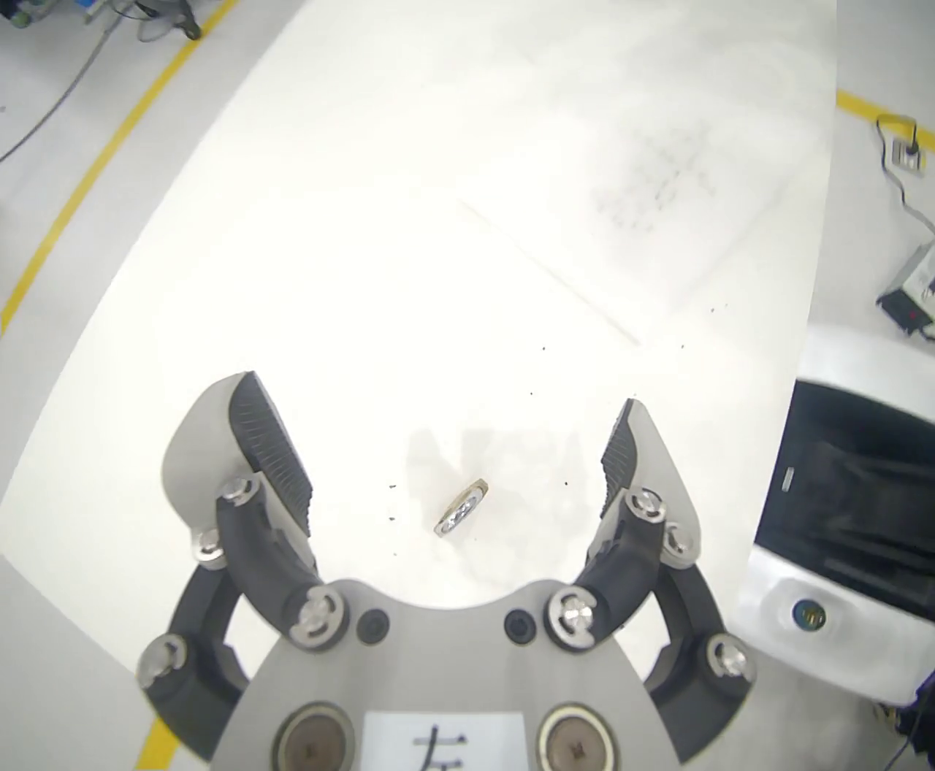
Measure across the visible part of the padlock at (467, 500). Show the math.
Real size ~ 5.0 cm
Edge pixels: (436, 533), (486, 482)
Apparent size = sqrt((486 - 436)**2 + (533 - 482)**2) = 71 px
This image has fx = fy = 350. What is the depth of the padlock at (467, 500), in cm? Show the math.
Distance from the camera = focal length * real size / apparent size = 350 * 5.0 / 71 = 24.6 cm
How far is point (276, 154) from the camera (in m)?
0.334
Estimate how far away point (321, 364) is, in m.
0.286
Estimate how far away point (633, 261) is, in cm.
28.2
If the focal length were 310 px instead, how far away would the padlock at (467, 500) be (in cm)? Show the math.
Distance from the camera = focal length * real size / apparent size = 310 * 5.0 / 71 = 21.8 cm
